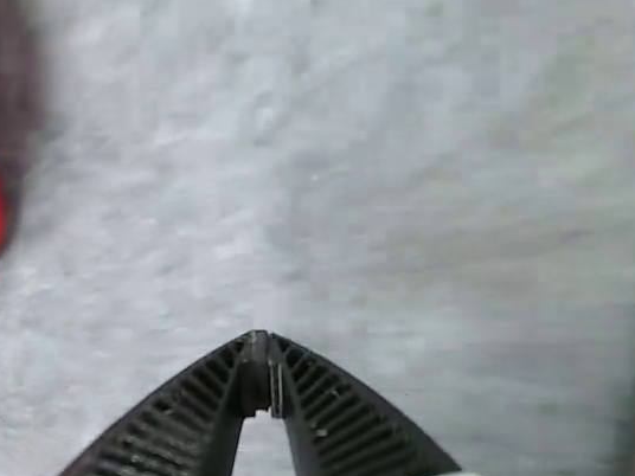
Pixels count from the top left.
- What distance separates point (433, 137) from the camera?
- approximately 127 mm
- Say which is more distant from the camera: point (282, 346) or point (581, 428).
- point (581, 428)
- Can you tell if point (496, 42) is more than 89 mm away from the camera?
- yes
